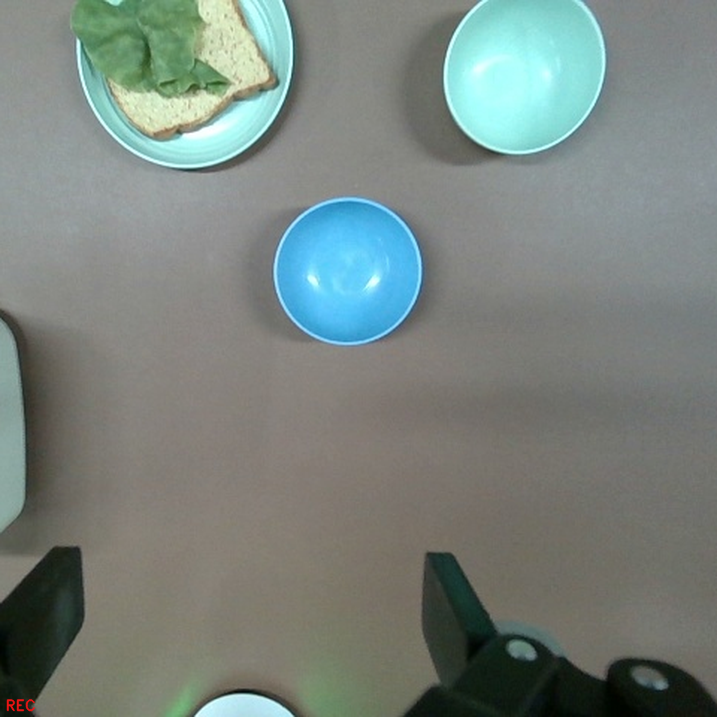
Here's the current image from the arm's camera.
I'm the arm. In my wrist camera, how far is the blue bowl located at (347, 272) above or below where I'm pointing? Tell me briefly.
About 4.6 in up.
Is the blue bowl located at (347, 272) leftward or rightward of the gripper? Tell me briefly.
Confirmed: right.
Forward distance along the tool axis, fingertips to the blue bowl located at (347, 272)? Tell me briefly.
About 16.4 in, forward only.
